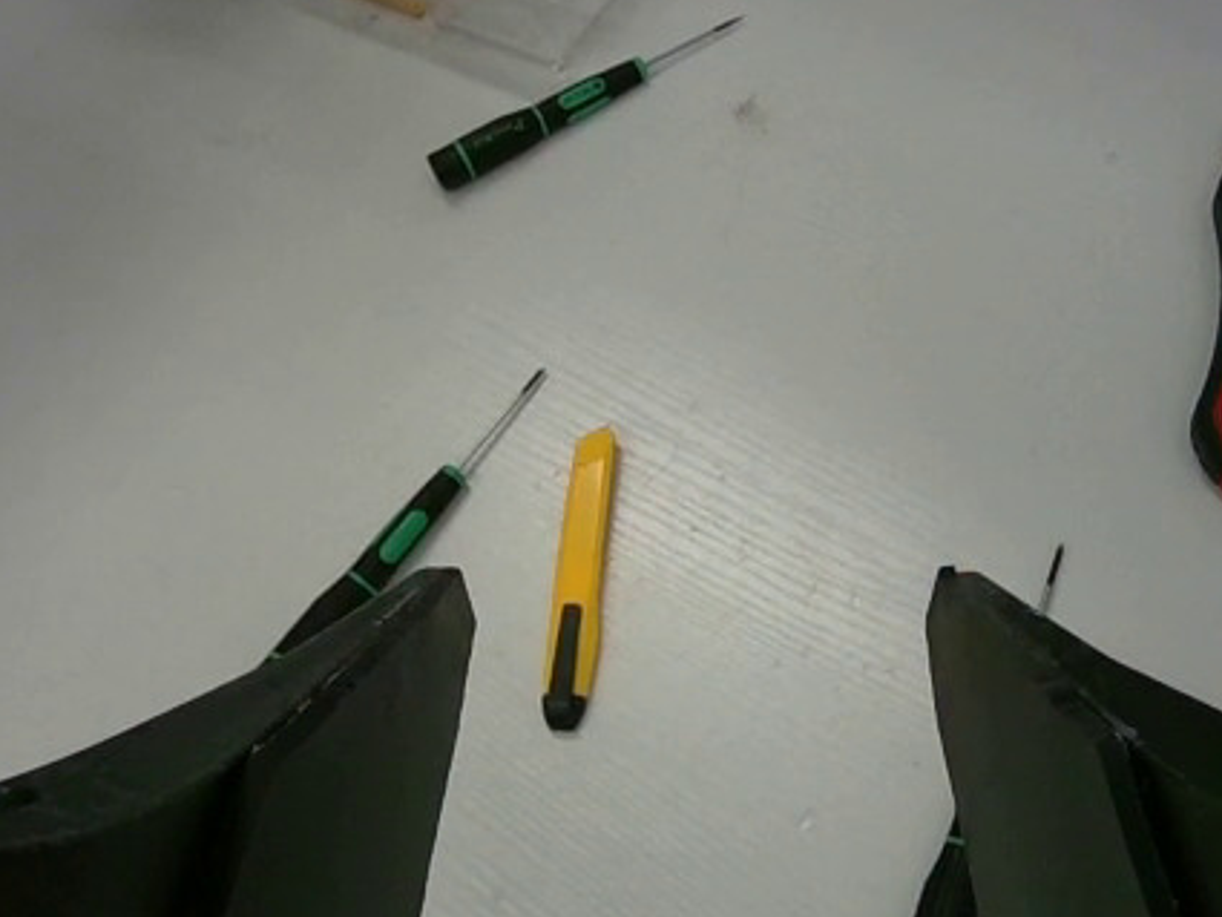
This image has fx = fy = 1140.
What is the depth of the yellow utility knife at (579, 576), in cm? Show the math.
Physical span ≈ 9.9 cm
Opposite edges: (565, 729), (594, 432)
Span in the image = √((594 - 565)² + (729 - 432)²) = 298 px
Distance = focal length · physical span / span in the image = 1140 · 9.9 / 298 = 37.9 cm
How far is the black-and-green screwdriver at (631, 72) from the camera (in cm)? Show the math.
Physical span ≈ 14.4 cm
Opposite edges: (438, 174), (736, 17)
Span in the image = √((736 - 438)² + (174 - 17)²) = 337 px
Distance = focal length · physical span / span in the image = 1140 · 14.4 / 337 = 48.7 cm
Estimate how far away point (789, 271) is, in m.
0.416
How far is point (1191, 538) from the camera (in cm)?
34.7
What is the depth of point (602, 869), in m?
0.329
